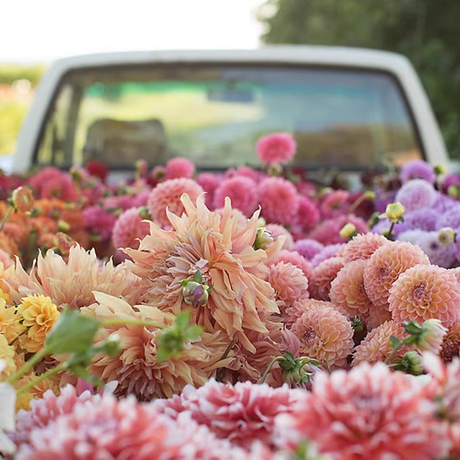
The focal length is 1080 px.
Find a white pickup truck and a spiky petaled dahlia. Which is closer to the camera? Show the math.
White pickup truck: at (229, 108), depth ≈ 382.4 cm
Spiky petaled dahlia: at (214, 266), depth ≈ 149.1 cm
Depths: 149.1 < 382.4
Closer: spiky petaled dahlia
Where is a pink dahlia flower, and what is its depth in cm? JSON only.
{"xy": [390, 269], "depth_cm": 160.2}
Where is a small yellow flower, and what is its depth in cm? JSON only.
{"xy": [37, 320], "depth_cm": 148.2}
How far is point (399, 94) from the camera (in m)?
3.72
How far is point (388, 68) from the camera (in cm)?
371.4
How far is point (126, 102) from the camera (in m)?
3.83
